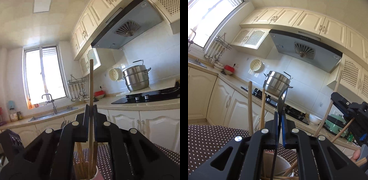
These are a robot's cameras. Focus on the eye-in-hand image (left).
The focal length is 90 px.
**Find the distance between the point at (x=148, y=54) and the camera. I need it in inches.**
Around 32.6in.

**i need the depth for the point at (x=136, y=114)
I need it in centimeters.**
Around 58.8cm.

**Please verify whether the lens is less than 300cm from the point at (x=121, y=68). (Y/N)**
Y

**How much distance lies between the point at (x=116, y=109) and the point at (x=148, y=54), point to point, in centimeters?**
The distance is about 79.8cm.

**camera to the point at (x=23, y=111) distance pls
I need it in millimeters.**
Around 1265mm.

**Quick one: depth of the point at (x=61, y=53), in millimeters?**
Estimated at 1793mm.

